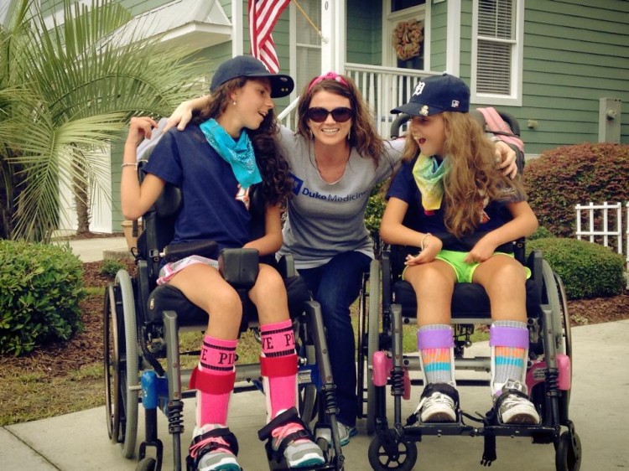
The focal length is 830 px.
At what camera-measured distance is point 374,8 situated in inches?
489

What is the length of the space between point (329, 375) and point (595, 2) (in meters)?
11.3

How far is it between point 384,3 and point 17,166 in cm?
740

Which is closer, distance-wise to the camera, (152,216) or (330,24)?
(152,216)

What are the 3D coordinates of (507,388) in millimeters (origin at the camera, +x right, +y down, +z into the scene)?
(728, 577, 3115)

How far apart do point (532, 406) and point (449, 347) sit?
1.27ft

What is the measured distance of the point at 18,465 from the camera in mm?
3482

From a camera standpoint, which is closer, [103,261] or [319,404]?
[319,404]

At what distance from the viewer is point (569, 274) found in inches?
286

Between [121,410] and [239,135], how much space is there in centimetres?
131

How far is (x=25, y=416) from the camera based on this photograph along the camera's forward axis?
4207 mm

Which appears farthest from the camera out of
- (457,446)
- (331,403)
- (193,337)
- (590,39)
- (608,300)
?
(590,39)

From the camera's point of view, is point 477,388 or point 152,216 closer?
point 152,216

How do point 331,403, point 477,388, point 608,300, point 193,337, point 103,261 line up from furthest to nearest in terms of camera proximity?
point 103,261
point 608,300
point 193,337
point 477,388
point 331,403

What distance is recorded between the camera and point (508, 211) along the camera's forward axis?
3.74 m

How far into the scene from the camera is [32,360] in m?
5.24

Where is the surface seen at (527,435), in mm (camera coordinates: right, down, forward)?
(776, 730, 3018)

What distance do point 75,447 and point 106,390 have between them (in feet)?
0.95

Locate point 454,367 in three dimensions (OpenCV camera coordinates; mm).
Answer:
(554, 524, 3283)

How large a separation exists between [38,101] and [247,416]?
316 cm

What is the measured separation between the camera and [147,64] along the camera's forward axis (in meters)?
6.69

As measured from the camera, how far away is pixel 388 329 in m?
3.60

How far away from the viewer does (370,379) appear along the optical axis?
142 inches
